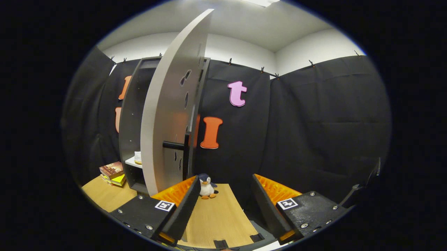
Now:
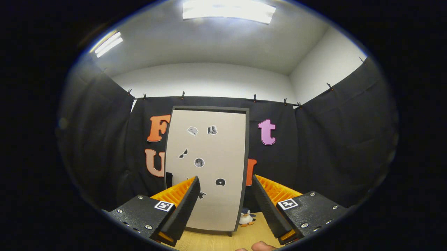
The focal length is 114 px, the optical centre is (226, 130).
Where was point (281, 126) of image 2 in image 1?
[254, 90]
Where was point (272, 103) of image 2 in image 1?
[248, 68]
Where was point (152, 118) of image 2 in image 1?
[126, 78]
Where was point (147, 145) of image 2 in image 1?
[118, 103]
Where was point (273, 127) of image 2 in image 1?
[245, 89]
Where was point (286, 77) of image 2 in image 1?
[271, 54]
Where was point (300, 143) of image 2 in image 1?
[272, 112]
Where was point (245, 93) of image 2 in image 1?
[224, 58]
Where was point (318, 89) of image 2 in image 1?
[300, 65]
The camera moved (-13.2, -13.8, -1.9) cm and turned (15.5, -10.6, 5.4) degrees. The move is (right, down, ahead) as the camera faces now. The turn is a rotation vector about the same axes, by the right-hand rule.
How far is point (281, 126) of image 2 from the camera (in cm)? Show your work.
Same point in image 1: (254, 90)
Lens distortion: too large to triangulate
Depth by eye ≈ 106.7 cm
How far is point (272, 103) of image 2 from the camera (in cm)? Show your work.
Same point in image 1: (248, 68)
Lens distortion: too large to triangulate
Depth by eye ≈ 113.7 cm
